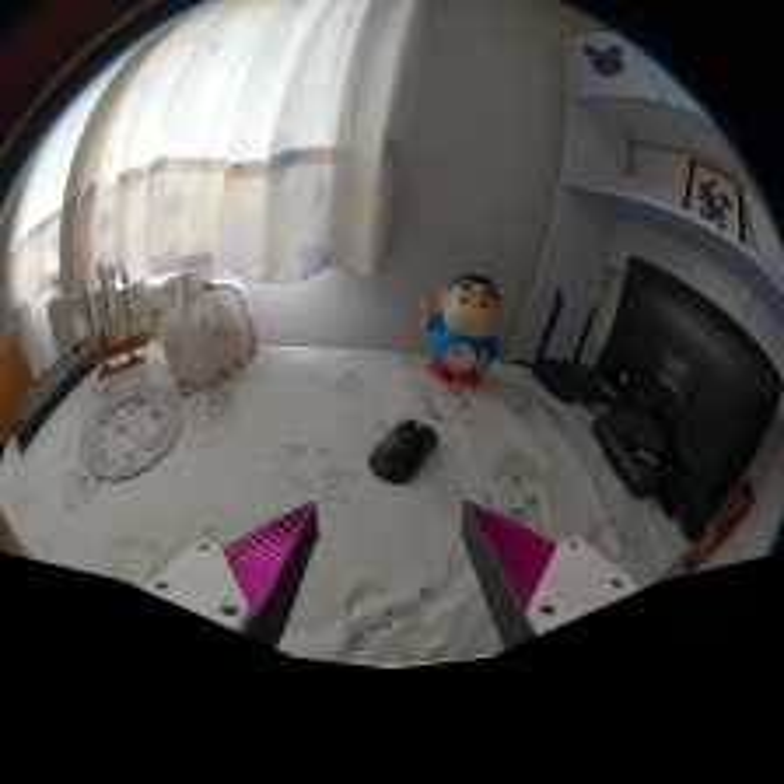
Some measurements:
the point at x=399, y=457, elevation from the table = 2.3 cm
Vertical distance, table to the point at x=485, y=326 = 14.7 cm
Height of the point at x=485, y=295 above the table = 19.7 cm
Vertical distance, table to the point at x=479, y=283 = 21.2 cm
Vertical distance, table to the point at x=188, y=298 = 14.6 cm
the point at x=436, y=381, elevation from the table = 0.0 cm
